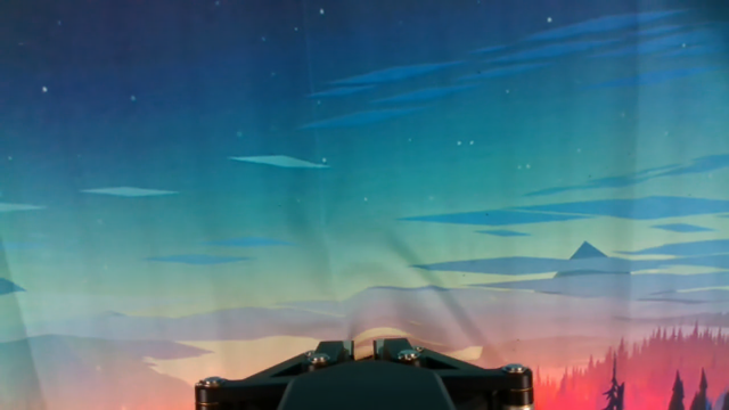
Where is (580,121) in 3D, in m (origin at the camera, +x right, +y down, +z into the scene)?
(0.139, -0.060, 0.340)

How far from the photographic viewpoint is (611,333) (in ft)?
1.242

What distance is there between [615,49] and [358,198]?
0.626 ft

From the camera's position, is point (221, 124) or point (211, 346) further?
point (211, 346)

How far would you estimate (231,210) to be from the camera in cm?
33.2

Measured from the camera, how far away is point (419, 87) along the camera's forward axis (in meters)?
0.326

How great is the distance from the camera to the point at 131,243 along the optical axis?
33.1 cm

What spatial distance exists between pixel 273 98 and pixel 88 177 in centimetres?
12.5

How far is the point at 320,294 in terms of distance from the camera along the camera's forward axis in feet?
1.151

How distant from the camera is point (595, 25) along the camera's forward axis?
32.6 centimetres

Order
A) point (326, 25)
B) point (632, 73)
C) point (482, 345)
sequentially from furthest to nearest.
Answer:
point (482, 345)
point (632, 73)
point (326, 25)

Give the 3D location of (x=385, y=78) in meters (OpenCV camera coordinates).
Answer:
(0.010, -0.084, 0.323)

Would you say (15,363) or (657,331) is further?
(657,331)

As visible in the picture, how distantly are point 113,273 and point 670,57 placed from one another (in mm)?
388

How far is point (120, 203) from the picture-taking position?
1.067 feet

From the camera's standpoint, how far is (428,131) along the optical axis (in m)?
0.333

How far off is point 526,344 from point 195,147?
0.875 feet

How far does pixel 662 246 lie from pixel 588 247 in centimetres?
5.4

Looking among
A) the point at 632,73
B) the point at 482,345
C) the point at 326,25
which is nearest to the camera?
the point at 326,25

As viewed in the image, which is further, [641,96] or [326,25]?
[641,96]

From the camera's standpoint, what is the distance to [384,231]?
1.134 ft

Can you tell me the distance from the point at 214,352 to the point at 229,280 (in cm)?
5.3

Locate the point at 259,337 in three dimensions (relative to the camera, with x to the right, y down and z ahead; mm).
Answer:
(-75, 86, 353)
